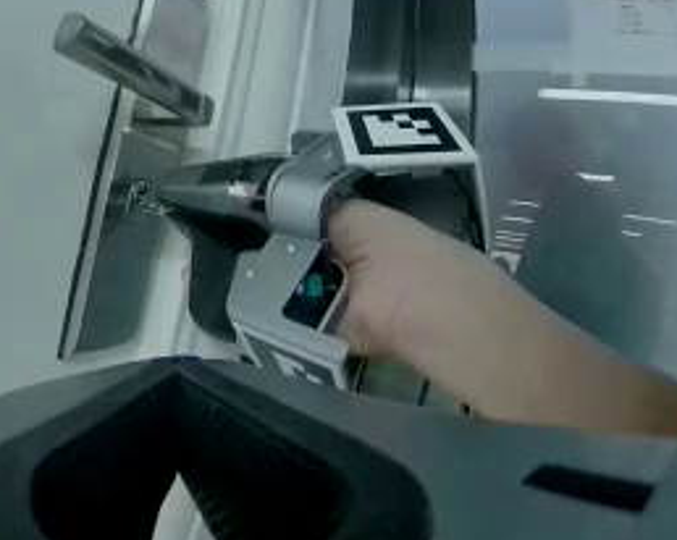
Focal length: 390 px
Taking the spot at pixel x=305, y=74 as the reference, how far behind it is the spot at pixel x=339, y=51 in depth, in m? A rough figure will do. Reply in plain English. From the camera, the spot at pixel x=339, y=51 is more distant than the spot at pixel x=305, y=74 by 0.16 meters.
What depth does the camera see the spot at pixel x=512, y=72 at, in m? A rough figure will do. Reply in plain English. From the lens, the spot at pixel x=512, y=72 is about 0.66 meters away.
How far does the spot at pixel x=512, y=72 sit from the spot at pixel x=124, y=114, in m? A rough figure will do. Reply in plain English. Measured point to point, the spot at pixel x=124, y=114 and the spot at pixel x=512, y=72 are 0.67 meters apart.
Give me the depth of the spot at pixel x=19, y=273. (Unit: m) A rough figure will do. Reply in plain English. The z-distance from the camera to the spot at pixel x=19, y=273 is 0.19 meters.
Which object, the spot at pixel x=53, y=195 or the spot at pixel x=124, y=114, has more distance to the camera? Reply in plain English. Of the spot at pixel x=53, y=195 and the spot at pixel x=124, y=114, the camera is farther from the spot at pixel x=124, y=114.
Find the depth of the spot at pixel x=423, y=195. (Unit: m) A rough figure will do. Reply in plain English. Judging by eye, the spot at pixel x=423, y=195 is 0.22 meters from the camera.
